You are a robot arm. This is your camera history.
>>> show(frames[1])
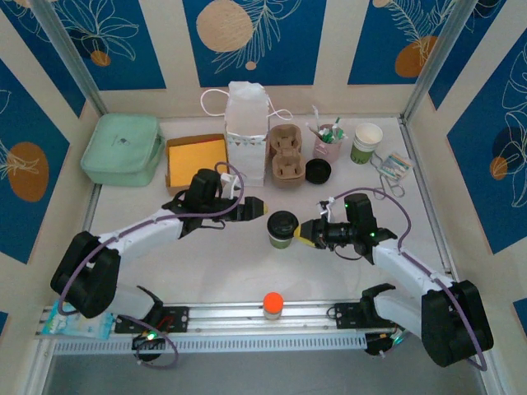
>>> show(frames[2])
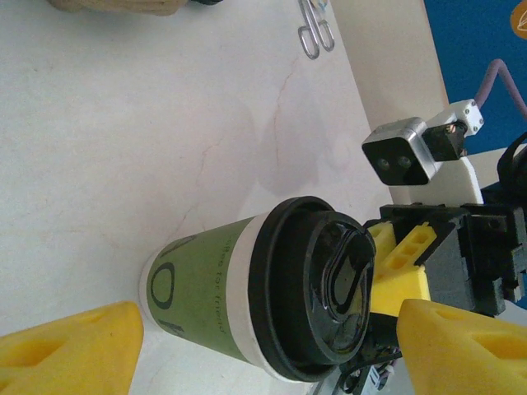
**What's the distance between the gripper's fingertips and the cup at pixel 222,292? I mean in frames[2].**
about 5.6 cm

